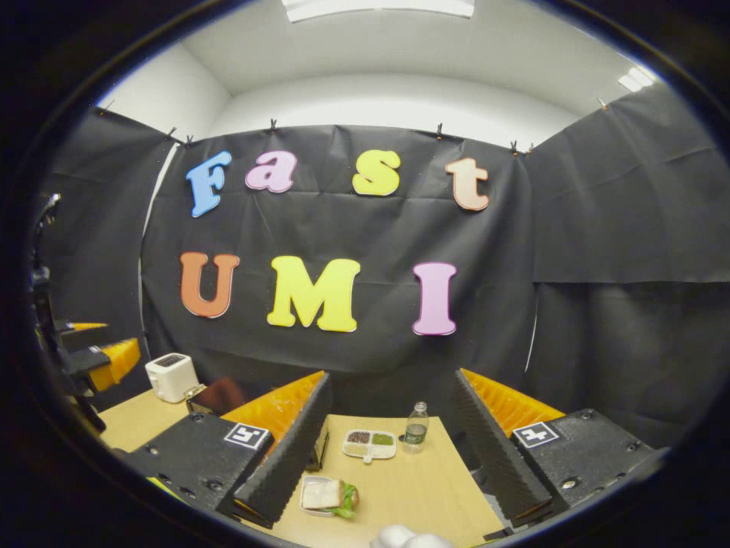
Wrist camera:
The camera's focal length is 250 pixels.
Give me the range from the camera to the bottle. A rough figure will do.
Roughly 21 inches.

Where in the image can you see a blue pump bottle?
There isn't a blue pump bottle in this view.

